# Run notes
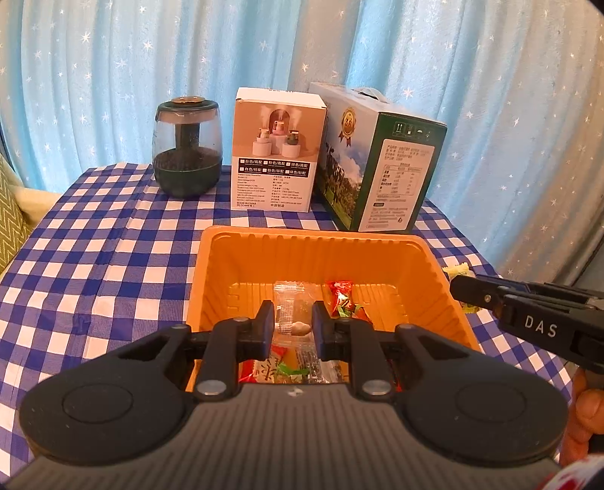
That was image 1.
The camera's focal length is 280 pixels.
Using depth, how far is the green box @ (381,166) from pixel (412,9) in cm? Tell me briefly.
Looks like 46.2 centimeters.

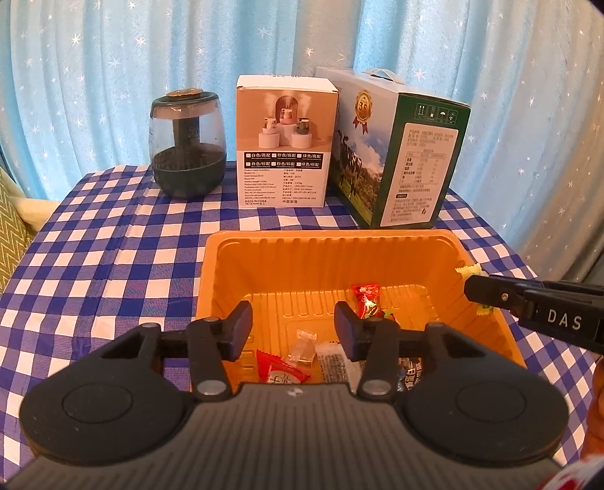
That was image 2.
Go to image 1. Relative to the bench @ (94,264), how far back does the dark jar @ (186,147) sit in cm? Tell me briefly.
Estimated 11.3 centimeters.

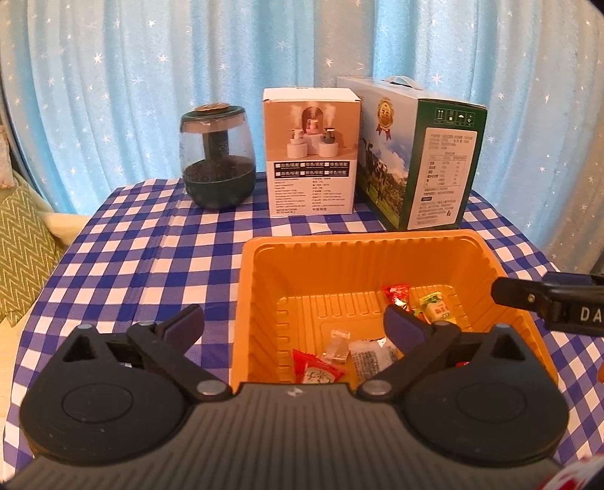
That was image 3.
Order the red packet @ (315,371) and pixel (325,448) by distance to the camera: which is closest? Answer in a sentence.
That would be pixel (325,448).

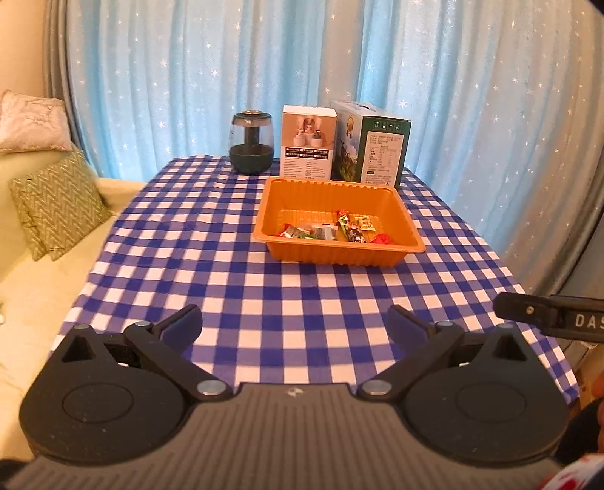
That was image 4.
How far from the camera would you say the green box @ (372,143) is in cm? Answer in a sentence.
The camera is 61.0 centimeters from the green box @ (372,143).

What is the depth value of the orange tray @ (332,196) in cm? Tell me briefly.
Roughly 59.0 centimeters.

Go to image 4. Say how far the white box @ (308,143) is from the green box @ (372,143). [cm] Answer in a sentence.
It's about 16.7 centimeters.

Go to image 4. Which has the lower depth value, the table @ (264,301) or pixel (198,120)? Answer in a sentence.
The table @ (264,301) is nearer.

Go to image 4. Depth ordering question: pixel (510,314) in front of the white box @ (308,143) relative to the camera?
yes

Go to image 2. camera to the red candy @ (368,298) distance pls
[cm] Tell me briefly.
28.4 centimeters or so.

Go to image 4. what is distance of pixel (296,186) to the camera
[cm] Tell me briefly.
About 58.1 centimeters from the camera.

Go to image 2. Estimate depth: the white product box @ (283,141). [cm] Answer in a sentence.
I'd estimate 37.1 centimeters.

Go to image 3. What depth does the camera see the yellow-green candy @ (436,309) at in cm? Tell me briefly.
Close to 27.7 centimeters.

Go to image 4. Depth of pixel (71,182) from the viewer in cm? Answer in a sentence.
I'd estimate 94.5 centimeters.

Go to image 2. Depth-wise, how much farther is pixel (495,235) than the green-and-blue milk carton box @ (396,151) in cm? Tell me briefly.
Roughly 10.8 centimeters.

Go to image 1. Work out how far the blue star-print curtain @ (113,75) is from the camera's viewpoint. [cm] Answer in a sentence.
That's 58.6 centimeters.

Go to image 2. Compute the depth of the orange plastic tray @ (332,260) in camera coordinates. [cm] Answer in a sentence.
The orange plastic tray @ (332,260) sits about 28.9 centimeters away.

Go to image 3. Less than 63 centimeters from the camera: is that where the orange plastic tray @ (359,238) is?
yes

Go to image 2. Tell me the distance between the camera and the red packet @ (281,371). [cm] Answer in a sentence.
I'd say 20.8 centimeters.

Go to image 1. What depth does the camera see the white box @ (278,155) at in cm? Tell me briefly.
42.1 centimeters.

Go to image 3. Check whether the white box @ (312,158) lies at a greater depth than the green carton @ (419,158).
yes

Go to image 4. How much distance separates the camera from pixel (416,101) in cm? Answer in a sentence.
The camera is 79.2 centimeters from pixel (416,101).

